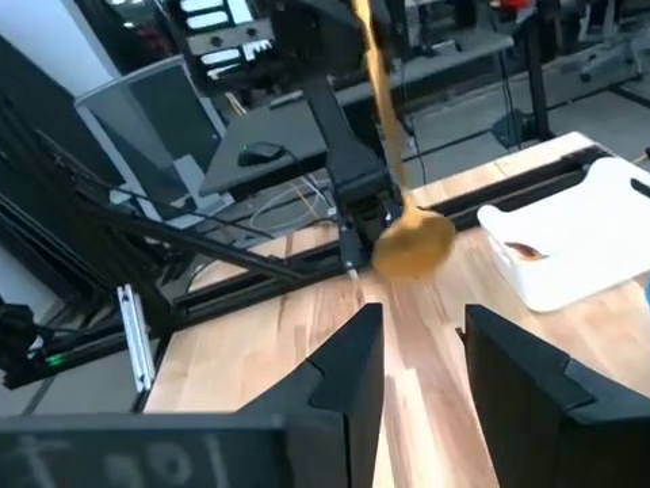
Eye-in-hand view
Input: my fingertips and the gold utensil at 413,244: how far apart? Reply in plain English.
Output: 13.0 cm away.
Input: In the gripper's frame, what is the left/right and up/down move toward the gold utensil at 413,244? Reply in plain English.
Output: Shift 0.3 cm right and 2.9 cm down.
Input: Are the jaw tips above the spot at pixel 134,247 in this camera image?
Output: No.
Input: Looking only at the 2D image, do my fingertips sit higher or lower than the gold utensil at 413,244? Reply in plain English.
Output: In the 2D image, the fingertips appear lower than the gold utensil at 413,244.
